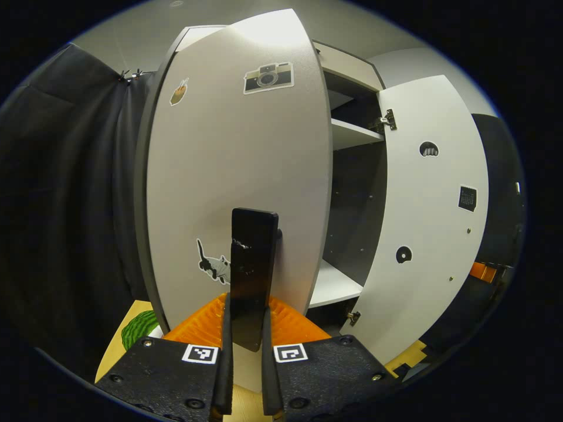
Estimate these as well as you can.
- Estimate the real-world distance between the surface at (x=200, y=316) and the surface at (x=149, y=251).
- Roughly 8.0 inches.
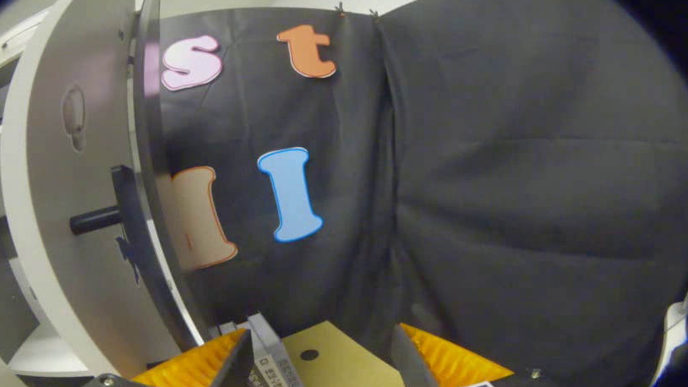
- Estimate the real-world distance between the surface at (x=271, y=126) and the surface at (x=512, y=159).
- Roughly 23.3 inches.
